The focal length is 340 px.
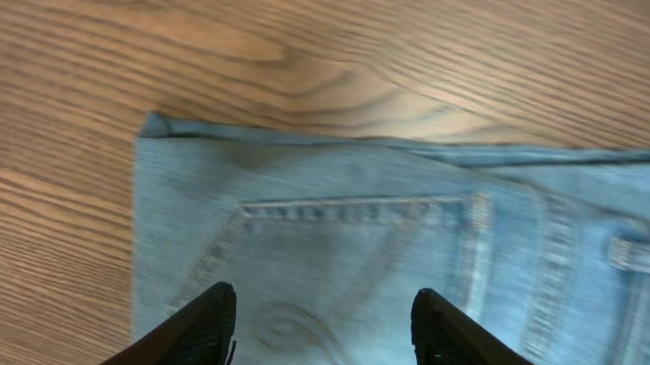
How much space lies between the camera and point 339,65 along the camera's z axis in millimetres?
193

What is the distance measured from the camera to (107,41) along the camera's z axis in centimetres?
19.2

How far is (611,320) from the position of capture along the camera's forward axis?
0.702ft

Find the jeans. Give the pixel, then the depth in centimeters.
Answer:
(355,219), 20.5 centimeters

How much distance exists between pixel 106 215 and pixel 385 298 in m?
0.18

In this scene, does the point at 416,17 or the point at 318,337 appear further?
the point at 318,337

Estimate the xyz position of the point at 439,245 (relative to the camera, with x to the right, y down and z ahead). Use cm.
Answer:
(7.1, 3.9, 20.7)

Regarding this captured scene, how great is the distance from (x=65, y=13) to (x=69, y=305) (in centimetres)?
18.0

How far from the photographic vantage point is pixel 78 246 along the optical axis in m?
0.21

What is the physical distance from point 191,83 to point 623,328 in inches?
12.34

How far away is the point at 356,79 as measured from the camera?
19.4 centimetres

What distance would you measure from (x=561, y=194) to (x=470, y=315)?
9.4cm

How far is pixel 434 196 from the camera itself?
0.666 ft

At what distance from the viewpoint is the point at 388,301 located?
212mm

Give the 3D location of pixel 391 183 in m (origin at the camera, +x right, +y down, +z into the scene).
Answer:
(0.040, 0.001, 0.202)

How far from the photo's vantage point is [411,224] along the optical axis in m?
0.20
